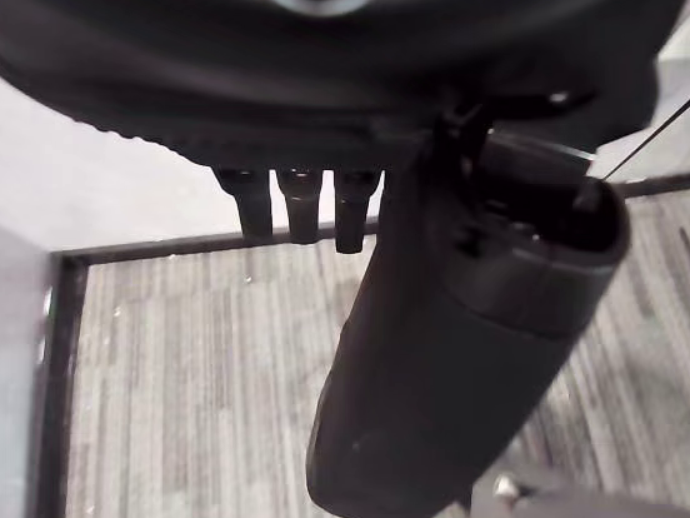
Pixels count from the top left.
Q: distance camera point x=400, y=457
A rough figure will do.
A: around 10 cm
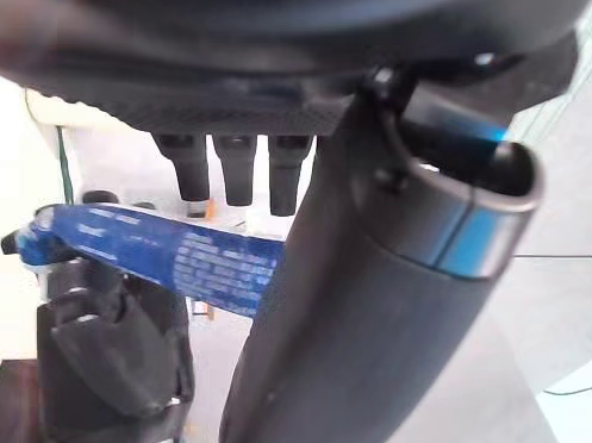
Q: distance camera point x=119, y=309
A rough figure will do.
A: around 18 cm
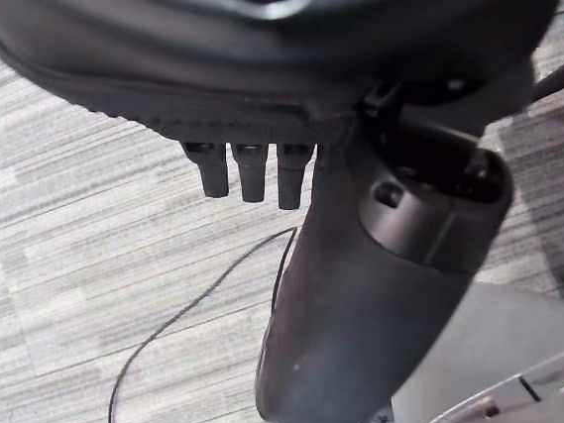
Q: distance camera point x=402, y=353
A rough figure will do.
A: around 7 cm
